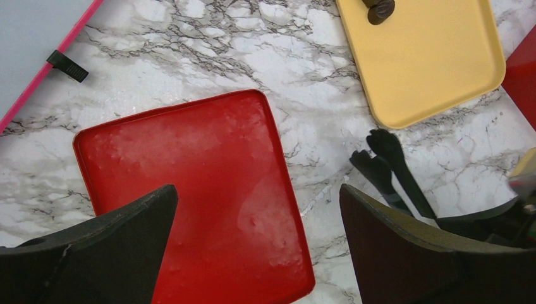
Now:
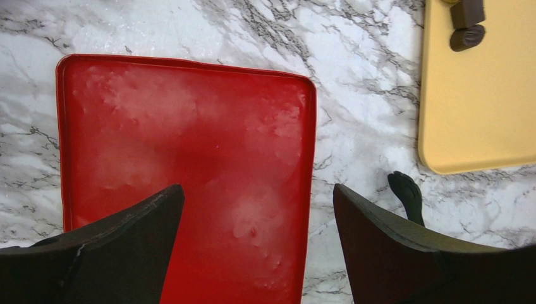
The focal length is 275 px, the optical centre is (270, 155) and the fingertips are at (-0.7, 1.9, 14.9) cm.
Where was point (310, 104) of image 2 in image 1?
[266, 108]
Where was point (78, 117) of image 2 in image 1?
[97, 173]
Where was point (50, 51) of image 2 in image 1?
[65, 134]
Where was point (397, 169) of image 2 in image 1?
[361, 136]
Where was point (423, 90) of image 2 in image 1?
[358, 65]
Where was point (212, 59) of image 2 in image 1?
[179, 100]
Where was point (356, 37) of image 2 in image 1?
[286, 44]
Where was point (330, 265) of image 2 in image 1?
[330, 232]
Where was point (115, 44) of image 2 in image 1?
[107, 113]
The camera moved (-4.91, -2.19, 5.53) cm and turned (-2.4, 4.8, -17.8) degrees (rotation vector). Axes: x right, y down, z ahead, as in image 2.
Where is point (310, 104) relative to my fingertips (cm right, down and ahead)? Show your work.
Same point in image 1: (266, 108)
Lens distortion: small
With the camera's turn undone = (266, 108) rotated by (2.4, -4.8, 17.8) degrees = (260, 94)
Parallax in x = 260 - 310 = -50 px
Pixels from centre = 260 - 270 = -10 px
Depth = (focal length * move right - pixels from centre * move ahead) / parallax = (275 * (-4.91) - (-10) * 5.53) / (-50) = (-1350.25 - (-55.3)) / (-50) = -1294.95 / (-50) = 25.9 cm
Right of the camera = (x - centre x) * depth / focal length = (310 - 270) * 25.9 / 275 = 3.8 cm
Down from the camera = (y - centre y) * depth / focal length = (104 - 155) * 25.9 / 275 = -4.8 cm
From the fingertips = (right, down, depth) - fingertips = (3.8, -4.8, 25.9) - (-0.7, 1.9, 14.9) = (4.5, -6.7, 11.0) cm
Between the fingers? no
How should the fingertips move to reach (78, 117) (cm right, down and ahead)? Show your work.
Same point in image 1: (97, 173)
Lens distortion: small
With the camera's turn undone = (97, 173) rotated by (2.4, -4.8, 17.8) degrees = (68, 102)
Parallax in y = 102 - 117 = -15 px
Pixels from centre = 102 - 155 = -53 px
Depth = (focal length * move down - pixels from centre * move ahead) / parallax = (275 * (-2.19) - (-53) * 5.53) / (-15) = (-602.25 - (-293.09)) / (-15) = -309.16 / (-15) = 20.6 cm
Right of the camera ~ -14.6 cm
Down from the camera ~ -2.9 cm
From the fingertips = (right, down, depth) - fingertips = (-14.6, -2.9, 20.6) - (-0.7, 1.9, 14.9) = (-13.9, -4.8, 5.7) cm
Between the fingers? no
